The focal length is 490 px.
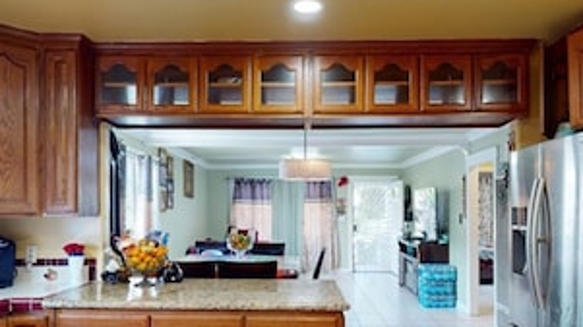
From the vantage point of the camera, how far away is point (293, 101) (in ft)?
9.61

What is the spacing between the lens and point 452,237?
7029mm

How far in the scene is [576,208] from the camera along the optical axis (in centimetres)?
214

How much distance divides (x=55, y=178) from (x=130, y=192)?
301cm

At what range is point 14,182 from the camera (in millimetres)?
2740

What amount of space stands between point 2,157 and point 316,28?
1842 mm

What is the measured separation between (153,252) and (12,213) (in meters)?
0.79

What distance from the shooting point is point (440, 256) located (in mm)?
7137

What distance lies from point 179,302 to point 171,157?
5224 mm

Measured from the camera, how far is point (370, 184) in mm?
10202

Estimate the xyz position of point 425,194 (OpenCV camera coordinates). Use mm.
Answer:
(2252, 559, 8283)

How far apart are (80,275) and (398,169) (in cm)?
780

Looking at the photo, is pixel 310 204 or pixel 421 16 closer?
pixel 421 16

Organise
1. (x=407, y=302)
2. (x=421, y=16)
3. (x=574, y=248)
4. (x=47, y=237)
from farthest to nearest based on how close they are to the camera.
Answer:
1. (x=407, y=302)
2. (x=47, y=237)
3. (x=421, y=16)
4. (x=574, y=248)

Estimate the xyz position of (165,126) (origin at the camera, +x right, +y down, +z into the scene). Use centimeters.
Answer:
(-83, -23, 333)

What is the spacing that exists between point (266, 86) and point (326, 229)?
731 cm

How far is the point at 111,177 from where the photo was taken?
328 cm

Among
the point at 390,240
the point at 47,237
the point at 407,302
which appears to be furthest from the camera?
the point at 390,240

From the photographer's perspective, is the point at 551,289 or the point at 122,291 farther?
the point at 122,291

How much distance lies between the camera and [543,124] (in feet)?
9.58

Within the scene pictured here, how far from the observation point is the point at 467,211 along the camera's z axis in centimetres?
621

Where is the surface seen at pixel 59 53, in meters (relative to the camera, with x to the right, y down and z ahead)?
(-1.32, -0.61, 2.90)

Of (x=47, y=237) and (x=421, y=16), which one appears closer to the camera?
(x=421, y=16)
